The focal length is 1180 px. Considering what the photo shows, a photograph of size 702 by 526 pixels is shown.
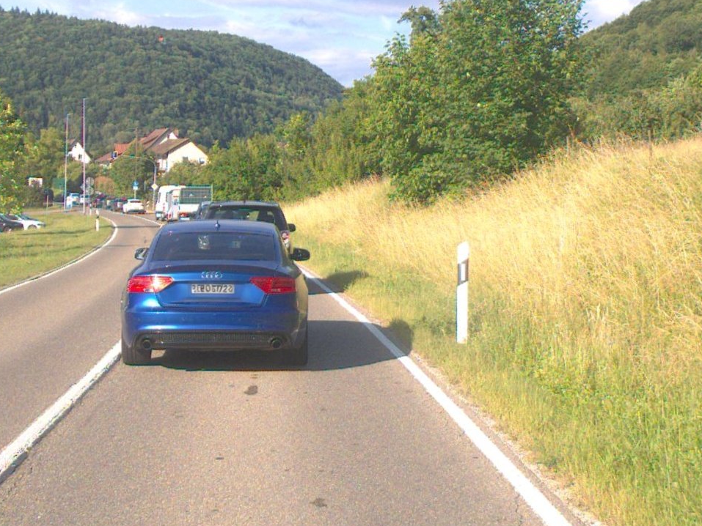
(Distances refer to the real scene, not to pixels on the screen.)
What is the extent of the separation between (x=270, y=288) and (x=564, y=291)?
4542 millimetres

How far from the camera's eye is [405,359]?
12207 mm

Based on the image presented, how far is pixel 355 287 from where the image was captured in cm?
2185

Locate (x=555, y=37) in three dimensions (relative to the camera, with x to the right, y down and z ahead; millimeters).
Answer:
(5884, -6173, 33885)

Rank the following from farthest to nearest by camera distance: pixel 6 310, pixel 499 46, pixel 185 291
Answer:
pixel 499 46
pixel 6 310
pixel 185 291

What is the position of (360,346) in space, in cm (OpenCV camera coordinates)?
(10, 90, 1345)

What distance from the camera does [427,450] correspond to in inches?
301

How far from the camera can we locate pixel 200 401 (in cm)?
944

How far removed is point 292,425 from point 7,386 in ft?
10.0

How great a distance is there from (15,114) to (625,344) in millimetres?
58249

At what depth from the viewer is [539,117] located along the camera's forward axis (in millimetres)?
34637

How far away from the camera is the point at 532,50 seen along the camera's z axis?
34.3m

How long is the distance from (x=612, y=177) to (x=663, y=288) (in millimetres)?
13464

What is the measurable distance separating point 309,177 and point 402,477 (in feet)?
209

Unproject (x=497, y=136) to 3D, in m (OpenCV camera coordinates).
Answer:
(4.13, -3.39, 33.26)

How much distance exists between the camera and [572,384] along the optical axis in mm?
9499

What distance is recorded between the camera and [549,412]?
8345mm

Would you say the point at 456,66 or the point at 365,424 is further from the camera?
the point at 456,66

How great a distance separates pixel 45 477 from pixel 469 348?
6.32 m

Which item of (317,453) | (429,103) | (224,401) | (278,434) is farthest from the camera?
(429,103)

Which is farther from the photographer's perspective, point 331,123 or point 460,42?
point 331,123

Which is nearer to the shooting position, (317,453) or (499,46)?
(317,453)

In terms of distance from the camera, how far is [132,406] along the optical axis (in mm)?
9157
